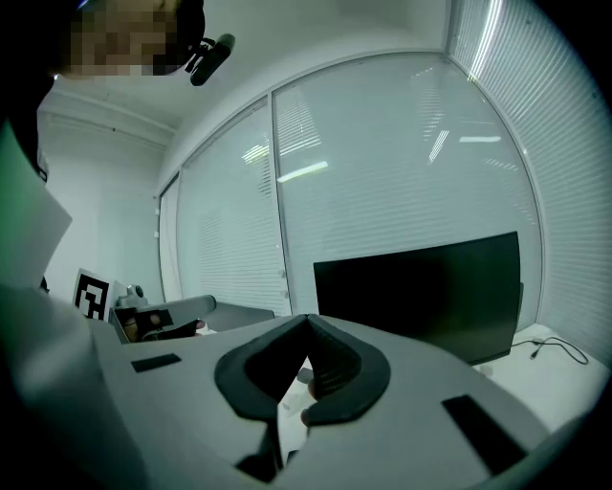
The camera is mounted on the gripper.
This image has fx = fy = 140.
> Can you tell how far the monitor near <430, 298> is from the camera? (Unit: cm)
Roughly 28.3 centimetres
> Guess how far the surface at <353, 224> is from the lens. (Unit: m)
Roughly 0.545 metres
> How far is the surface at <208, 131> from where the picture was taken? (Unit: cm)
Roughly 100.2 centimetres
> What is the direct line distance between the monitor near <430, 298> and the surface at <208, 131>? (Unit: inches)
Roughly 73.5 inches
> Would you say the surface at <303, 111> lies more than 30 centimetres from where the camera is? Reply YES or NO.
YES
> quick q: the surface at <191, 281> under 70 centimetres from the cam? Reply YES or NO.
NO
